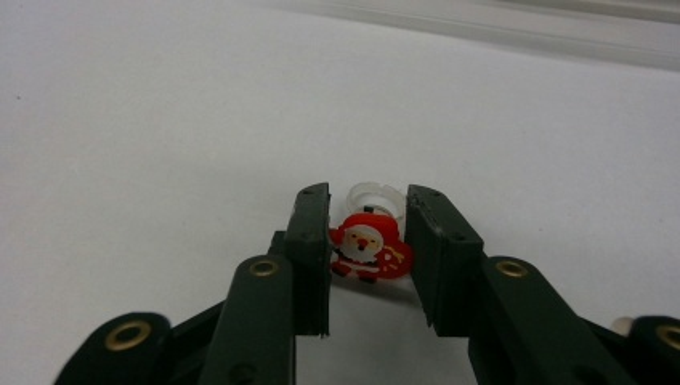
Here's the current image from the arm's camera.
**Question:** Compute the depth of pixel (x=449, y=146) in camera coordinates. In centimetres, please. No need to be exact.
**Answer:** 13 cm.

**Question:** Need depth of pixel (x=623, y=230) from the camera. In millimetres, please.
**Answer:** 115 mm.

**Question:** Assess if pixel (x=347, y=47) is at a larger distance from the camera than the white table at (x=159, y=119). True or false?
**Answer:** True.

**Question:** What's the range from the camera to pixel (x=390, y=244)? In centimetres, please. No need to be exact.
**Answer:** 8 cm.

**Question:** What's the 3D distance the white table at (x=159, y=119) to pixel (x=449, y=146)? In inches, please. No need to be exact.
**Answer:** 5 in.

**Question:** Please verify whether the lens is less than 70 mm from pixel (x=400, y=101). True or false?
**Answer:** False.

